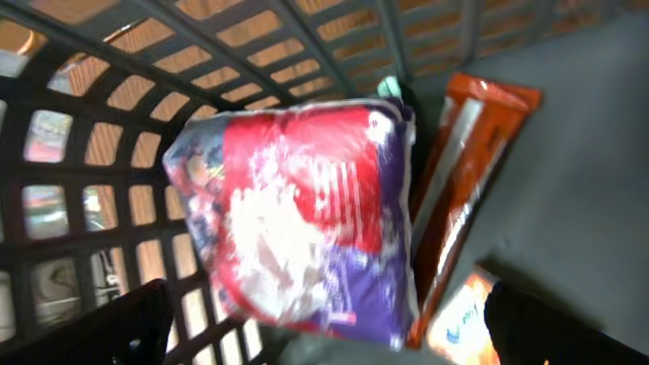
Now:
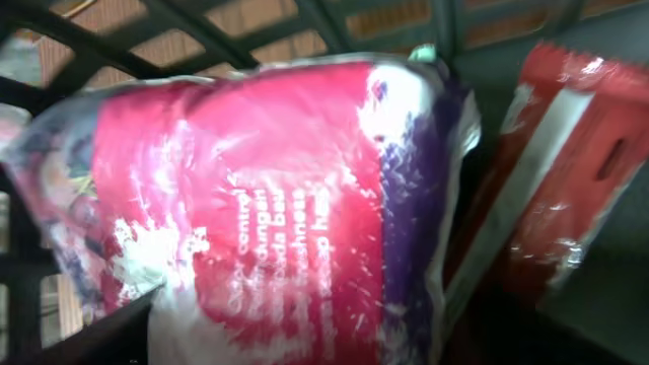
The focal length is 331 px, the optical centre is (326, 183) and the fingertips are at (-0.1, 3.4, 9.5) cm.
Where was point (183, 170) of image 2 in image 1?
[282, 159]
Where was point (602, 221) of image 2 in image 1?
[489, 172]
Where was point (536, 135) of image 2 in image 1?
[455, 126]
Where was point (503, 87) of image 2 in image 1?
[438, 98]
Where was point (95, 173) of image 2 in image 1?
[226, 165]
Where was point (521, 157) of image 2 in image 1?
[448, 140]
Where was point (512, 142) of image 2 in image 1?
[444, 131]
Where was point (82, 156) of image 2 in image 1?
[217, 156]
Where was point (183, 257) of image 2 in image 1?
[282, 199]
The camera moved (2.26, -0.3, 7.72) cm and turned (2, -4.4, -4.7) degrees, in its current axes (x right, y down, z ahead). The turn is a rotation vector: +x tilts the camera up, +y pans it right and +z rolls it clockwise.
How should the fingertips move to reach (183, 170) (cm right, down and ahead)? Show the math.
Match in image 1: (282, 159)
Lens distortion: small
With the camera's turn undone = (282, 159) rotated by (-2, 4.4, 4.7) degrees = (309, 168)
Disparity in x = 309 - 183 = 126 px
Pixels from centre = 309 - 326 = -17 px
Depth = (focal length × move right - pixels from centre × move ahead) / disparity = (331 × 2.26 - (-17) × 7.72) / 126 = (748.06 - (-131.24)) / 126 = 879.3 / 126 = 7.0 cm
Right of the camera = (x - centre x) × depth / focal length = (183 - 326) × 7.0 / 331 = -3.0 cm
Down from the camera = (y - centre y) × depth / focal length = (170 - 183) × 7.0 / 331 = -0.3 cm
Offset = (right, down, depth) - fingertips = (-3.0, -0.3, 7.0) - (-0.1, 3.4, 9.5) = (-2.9, -3.7, -2.5) cm
Between the fingers? no
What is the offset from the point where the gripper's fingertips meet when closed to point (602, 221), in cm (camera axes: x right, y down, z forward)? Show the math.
Match in image 1: (489, 172)
Lens distortion: small
With the camera's turn undone = (489, 172) rotated by (-2, 4.4, 4.7) degrees = (522, 198)
Disparity in x = 522 - 602 = -80 px
Pixels from centre = 522 - 326 = 196 px
Depth = (focal length × move right - pixels from centre × move ahead) / disparity = (331 × 2.26 - 196 × 7.72) / (-80) = (748.06 - 1513.12) / (-80) = -765.06 / (-80) = 9.6 cm
Right of the camera ≈ 8.2 cm
Down from the camera ≈ 1.1 cm
Offset = (right, down, depth) - fingertips = (8.2, 1.1, 9.6) - (-0.1, 3.4, 9.5) = (8.3, -2.3, 0.1) cm
Between the fingers? no
